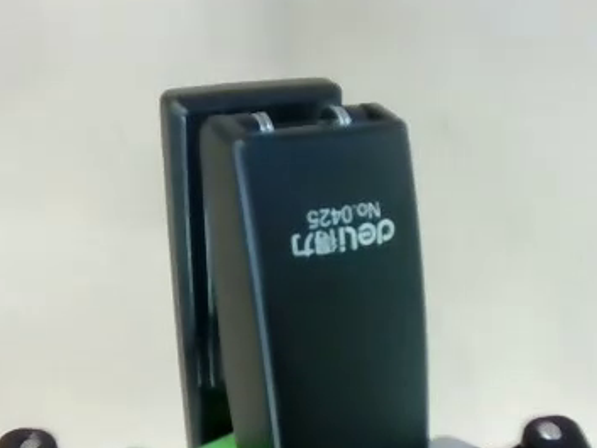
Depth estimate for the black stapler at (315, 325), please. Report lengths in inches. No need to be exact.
4 in
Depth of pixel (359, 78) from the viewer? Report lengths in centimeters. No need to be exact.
22 cm
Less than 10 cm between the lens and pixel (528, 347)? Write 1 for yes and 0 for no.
0
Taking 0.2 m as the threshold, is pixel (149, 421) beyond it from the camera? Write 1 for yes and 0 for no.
1
